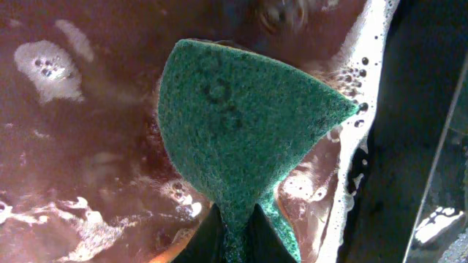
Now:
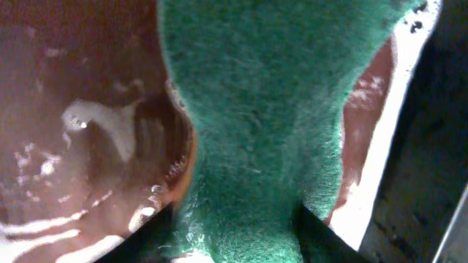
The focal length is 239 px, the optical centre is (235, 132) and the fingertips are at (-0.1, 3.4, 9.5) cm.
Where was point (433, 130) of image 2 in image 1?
[376, 211]
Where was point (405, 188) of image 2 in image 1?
[360, 255]
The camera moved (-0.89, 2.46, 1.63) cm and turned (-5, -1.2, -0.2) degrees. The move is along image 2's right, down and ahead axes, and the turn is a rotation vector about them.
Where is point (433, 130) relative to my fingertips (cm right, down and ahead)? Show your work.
Match in image 1: (376, 211)
Lens distortion: small
With the camera's turn undone = (376, 211) rotated by (5, 1.2, 0.2) degrees = (379, 190)
Parallax in y = 190 − 130 = 60 px
Pixels from centre = 190 − 132 = 58 px
Depth = (focal length × move down − pixels from centre × move ahead) / parallax = (239 × 2.46 − 58 × 1.63) / 60 = (587.94 − 94.54) / 60 = 493.4 / 60 = 8.2 cm
Right of the camera = (x − centre x) × depth / focal length = (433 − 235) × 8.2 / 239 = 6.8 cm
Down from the camera = (y − centre y) × depth / focal length = (130 − 132) × 8.2 / 239 = -0.1 cm
Offset = (right, down, depth) − fingertips = (6.8, -0.1, 8.2) − (-0.1, 3.4, 9.5) = (6.9, -3.5, -1.3) cm
Between the fingers? no
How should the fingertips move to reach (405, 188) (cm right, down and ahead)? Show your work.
Match in image 1: (360, 255)
Lens distortion: small
With the camera's turn undone = (360, 255) rotated by (5, 1.2, 0.2) degrees = (361, 231)
Parallax in x = 361 − 405 = -44 px
Pixels from centre = 361 − 235 = 126 px
Depth = (focal length × move right − pixels from centre × move ahead) / parallax = (239 × (-0.89) − 126 × 1.63) / (-44) = (-212.71 − 205.38) / (-44) = -418.09 / (-44) = 9.5 cm
Right of the camera ≈ 6.9 cm
Down from the camera ≈ 2.3 cm
Offset = (right, down, depth) − fingertips = (6.9, 2.3, 9.5) − (-0.1, 3.4, 9.5) = (7.0, -1.1, 0.0) cm
Between the fingers? no
